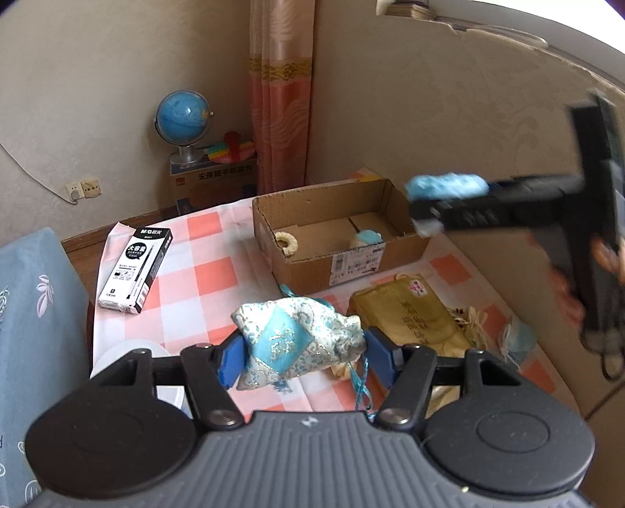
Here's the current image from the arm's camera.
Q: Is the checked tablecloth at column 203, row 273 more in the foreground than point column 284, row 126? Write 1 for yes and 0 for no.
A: 1
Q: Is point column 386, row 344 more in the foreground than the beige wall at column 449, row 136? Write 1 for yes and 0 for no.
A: 1
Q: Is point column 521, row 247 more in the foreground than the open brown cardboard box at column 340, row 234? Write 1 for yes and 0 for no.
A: 1
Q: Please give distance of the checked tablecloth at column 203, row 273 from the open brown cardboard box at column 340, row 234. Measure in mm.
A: About 216 mm.
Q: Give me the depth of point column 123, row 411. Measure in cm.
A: About 5.4 cm.
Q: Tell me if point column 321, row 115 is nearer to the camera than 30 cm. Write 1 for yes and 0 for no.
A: 0
